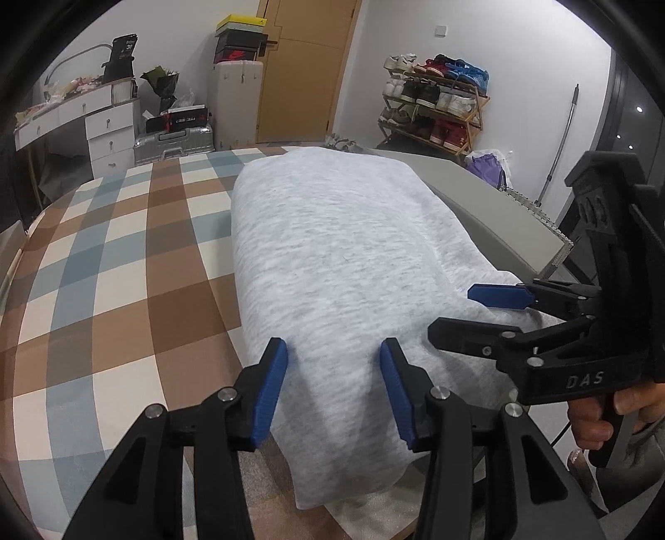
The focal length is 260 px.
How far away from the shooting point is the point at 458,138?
108.1cm

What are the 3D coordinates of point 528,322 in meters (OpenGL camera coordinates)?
(0.150, -0.030, -0.153)

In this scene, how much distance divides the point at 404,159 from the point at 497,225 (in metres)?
0.245

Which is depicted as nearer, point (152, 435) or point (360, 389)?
point (152, 435)

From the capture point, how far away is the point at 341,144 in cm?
186.6

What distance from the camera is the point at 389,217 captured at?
21.5 centimetres

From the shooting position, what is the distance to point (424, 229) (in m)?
0.263

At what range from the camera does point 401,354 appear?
3.95 inches

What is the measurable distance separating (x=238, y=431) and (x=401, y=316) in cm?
9.9

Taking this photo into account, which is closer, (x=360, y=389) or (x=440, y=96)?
(x=360, y=389)

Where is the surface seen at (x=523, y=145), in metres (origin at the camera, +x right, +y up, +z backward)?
(0.995, 0.717, -0.914)

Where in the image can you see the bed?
[104,270]

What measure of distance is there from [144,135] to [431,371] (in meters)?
1.602

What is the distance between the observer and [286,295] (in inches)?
5.34

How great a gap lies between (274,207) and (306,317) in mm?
101

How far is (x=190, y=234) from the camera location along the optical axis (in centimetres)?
25.8

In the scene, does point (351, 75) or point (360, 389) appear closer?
point (360, 389)

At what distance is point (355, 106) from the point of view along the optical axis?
6.225ft
